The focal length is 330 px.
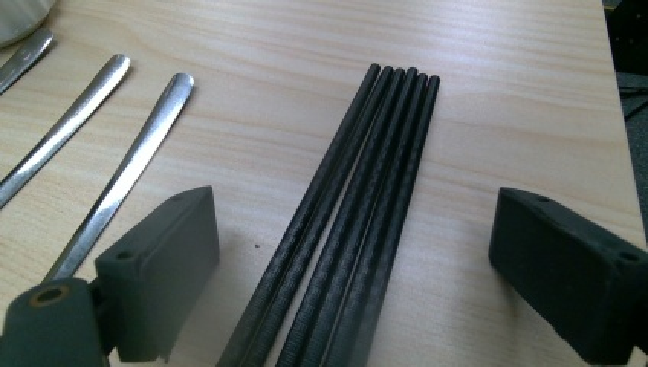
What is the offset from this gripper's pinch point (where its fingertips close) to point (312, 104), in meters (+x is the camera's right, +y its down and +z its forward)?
(-0.013, -0.037, 0.018)

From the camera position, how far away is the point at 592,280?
6.0 centimetres

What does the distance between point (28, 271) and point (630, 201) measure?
7.59 inches

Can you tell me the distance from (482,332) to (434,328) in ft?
0.043

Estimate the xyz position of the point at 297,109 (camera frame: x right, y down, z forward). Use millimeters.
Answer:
(-10, -28, 129)

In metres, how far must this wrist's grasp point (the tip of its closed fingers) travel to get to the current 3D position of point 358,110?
0.037

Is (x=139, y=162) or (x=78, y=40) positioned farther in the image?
(x=78, y=40)

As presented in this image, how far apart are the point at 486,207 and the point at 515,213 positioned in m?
0.032

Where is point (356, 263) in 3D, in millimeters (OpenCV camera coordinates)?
(10, 25, 100)

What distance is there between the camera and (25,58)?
0.142 metres

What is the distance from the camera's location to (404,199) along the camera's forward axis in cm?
10.7

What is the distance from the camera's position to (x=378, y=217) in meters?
0.104

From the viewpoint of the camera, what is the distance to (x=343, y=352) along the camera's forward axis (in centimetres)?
8.7

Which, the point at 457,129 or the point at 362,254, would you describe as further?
the point at 457,129

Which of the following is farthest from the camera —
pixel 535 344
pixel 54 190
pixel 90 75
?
pixel 90 75

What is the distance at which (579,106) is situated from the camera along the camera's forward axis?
0.129m

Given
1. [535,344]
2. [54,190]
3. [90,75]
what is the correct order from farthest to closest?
[90,75] → [54,190] → [535,344]

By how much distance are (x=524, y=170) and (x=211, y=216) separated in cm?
10.4

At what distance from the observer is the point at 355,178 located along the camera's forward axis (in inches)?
4.40

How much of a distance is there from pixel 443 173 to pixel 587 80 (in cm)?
8.0

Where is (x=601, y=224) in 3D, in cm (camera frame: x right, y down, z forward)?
(8.9, 1.3, 10.6)

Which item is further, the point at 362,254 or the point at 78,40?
the point at 78,40

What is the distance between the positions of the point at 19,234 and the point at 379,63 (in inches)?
5.63

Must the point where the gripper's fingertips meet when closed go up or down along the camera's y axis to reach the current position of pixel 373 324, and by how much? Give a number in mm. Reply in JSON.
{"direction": "down", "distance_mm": 33}

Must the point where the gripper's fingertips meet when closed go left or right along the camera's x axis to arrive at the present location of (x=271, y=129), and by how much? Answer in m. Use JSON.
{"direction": "left", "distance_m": 0.028}

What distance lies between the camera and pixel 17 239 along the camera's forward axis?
0.344 ft

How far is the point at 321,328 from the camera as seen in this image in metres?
0.090
